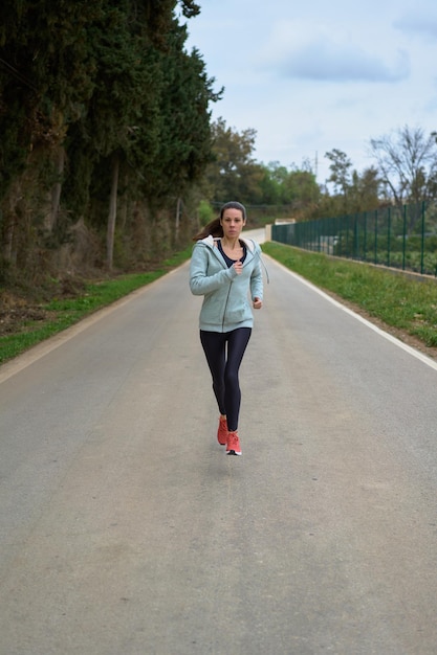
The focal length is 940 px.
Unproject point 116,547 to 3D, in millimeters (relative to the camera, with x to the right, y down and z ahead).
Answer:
(-548, 1190, 5055)

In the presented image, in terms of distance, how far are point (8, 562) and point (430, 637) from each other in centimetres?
219

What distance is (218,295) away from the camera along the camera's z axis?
6.95 meters

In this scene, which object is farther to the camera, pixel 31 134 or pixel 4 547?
pixel 31 134

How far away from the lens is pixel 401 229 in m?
30.6

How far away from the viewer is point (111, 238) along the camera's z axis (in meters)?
35.9

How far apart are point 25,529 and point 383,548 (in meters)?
2.02

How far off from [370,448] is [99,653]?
12.8 feet

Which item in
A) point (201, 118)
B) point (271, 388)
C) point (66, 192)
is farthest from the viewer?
point (201, 118)

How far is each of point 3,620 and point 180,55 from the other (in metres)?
34.0

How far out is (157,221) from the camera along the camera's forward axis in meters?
50.4

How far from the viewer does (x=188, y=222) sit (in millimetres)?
72312

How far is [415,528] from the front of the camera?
17.5ft

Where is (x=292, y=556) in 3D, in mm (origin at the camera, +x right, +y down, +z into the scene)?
(389, 1196, 4895)

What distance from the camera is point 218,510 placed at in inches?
226

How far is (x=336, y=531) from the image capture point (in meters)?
5.30

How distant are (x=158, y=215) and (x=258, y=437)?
44210 millimetres

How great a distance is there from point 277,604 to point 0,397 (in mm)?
6092

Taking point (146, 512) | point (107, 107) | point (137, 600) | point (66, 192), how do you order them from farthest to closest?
point (66, 192)
point (107, 107)
point (146, 512)
point (137, 600)

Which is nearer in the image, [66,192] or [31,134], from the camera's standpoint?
[31,134]

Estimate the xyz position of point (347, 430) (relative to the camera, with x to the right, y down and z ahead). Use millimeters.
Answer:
(1094, 876, 7953)

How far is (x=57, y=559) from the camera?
4.89 metres
